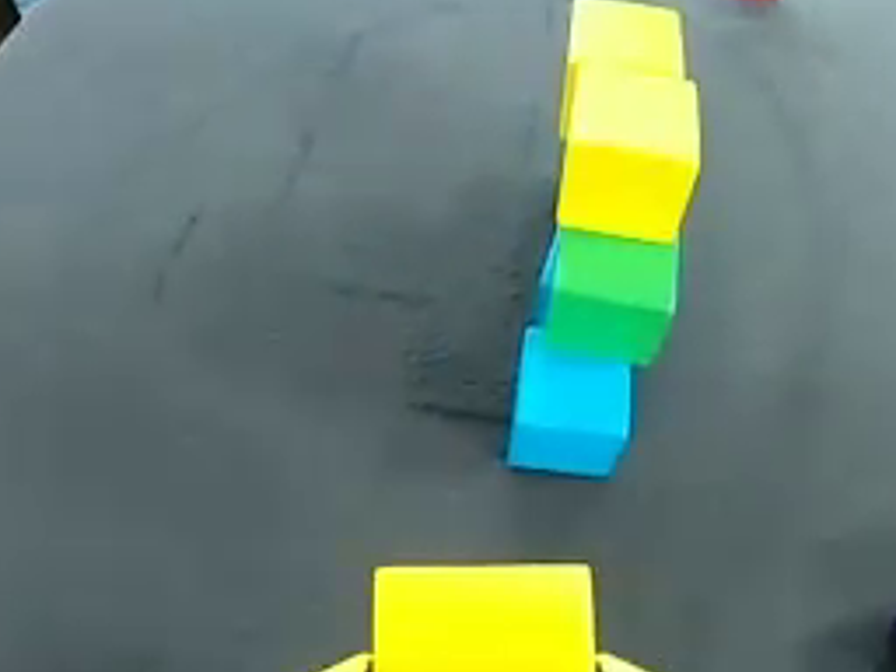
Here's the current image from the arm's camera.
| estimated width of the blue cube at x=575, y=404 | 31mm. |
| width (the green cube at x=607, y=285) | 31mm. |
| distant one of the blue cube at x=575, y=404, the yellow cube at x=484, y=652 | The blue cube. |
